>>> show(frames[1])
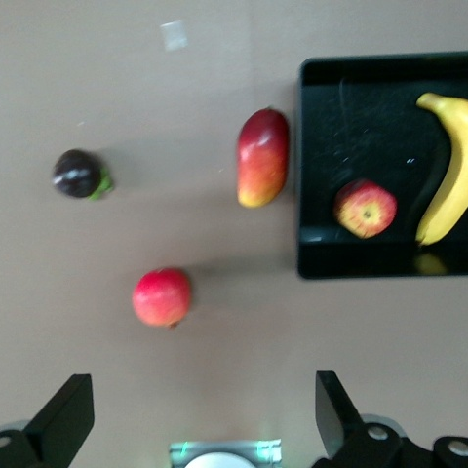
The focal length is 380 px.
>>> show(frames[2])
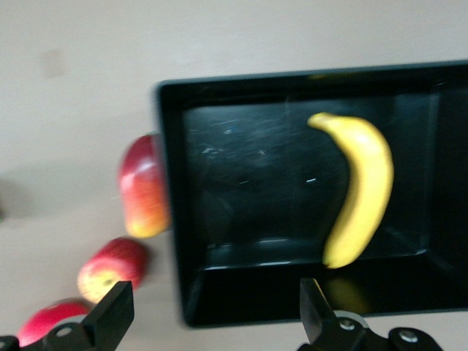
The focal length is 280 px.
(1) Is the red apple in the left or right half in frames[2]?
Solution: left
